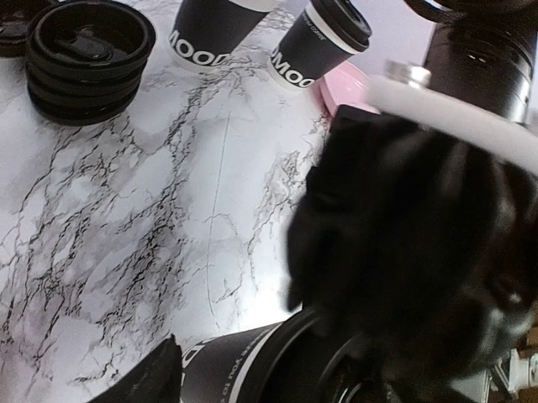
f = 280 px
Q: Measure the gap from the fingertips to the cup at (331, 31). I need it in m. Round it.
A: 0.29
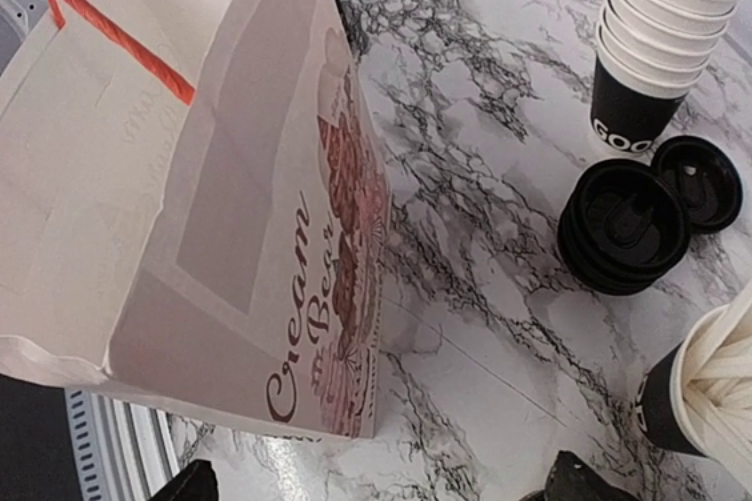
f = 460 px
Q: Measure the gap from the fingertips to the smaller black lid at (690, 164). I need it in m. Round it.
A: 0.39
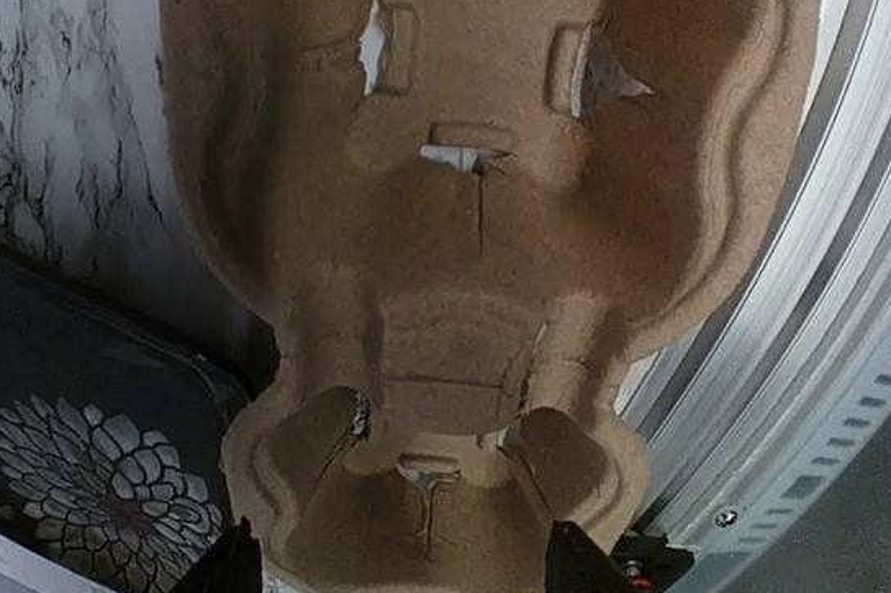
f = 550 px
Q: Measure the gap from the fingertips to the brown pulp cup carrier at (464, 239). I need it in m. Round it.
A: 0.06
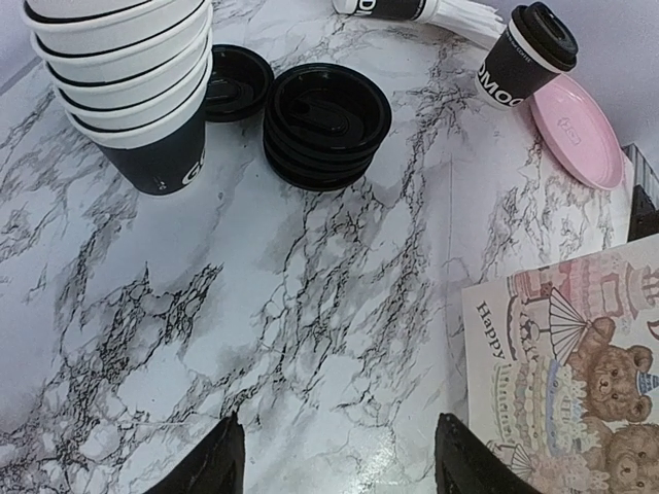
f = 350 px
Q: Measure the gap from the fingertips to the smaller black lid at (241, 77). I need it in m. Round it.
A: 0.30
